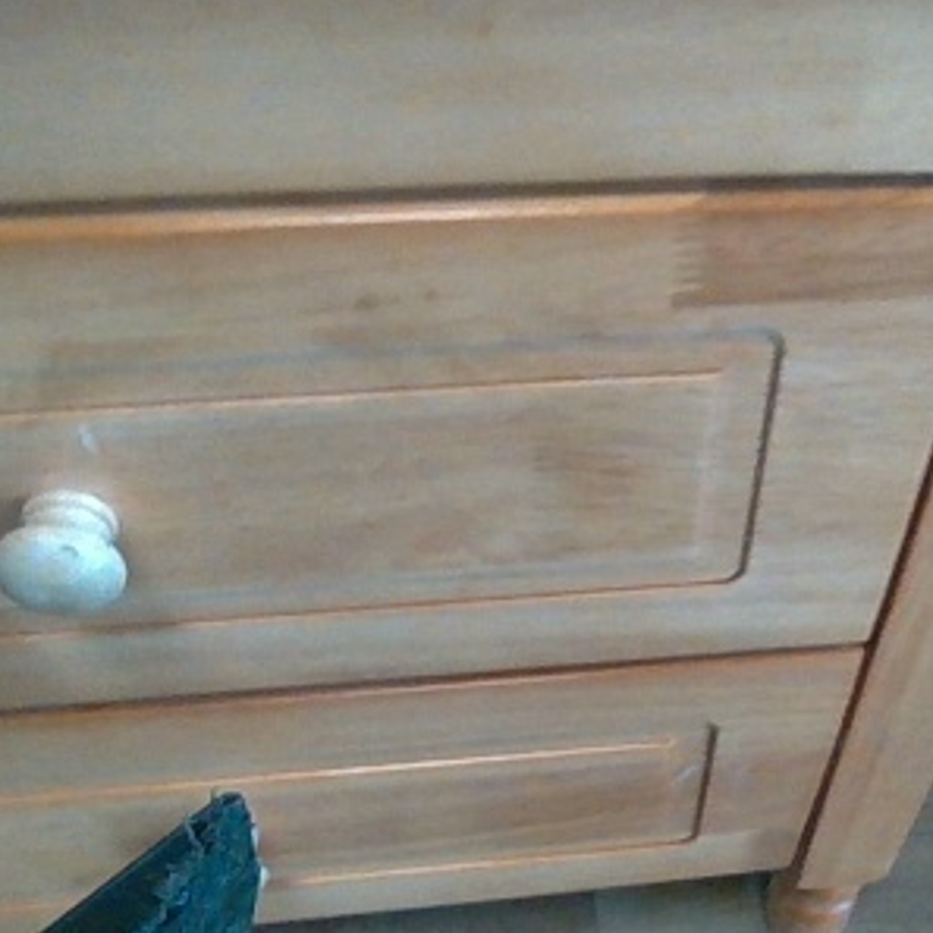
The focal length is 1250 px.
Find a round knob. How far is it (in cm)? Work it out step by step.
Pixel: (58, 563)
Endpoints: (58, 491), (58, 611)
Apparent size = 611 − 491 = 120 px
Physical size ≈ 2.4 cm
Depth = focal length × physical size ÷ apparent size = 1250 × 2.4 ÷ 120 = 25.0 cm
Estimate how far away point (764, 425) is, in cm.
26.8
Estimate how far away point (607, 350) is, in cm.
24.4
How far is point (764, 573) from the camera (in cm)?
30.8
